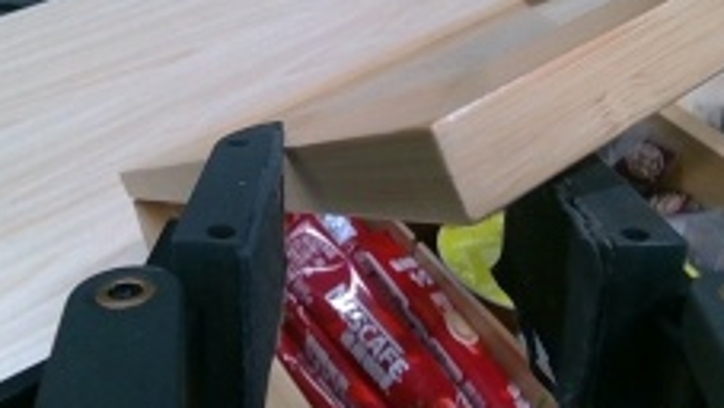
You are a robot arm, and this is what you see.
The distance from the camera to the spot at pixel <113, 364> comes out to 2.3 inches.
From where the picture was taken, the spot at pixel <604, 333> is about 2.8 inches away.
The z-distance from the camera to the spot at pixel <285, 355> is 9.7 inches.
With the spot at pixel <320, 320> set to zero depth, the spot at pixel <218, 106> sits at 7.0 inches.
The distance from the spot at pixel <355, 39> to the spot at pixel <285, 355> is 10.9 inches.
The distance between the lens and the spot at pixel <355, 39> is 18.3 inches.
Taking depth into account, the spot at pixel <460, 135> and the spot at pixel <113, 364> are 1.5 inches apart.
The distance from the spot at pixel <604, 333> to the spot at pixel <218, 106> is 14.7 inches.
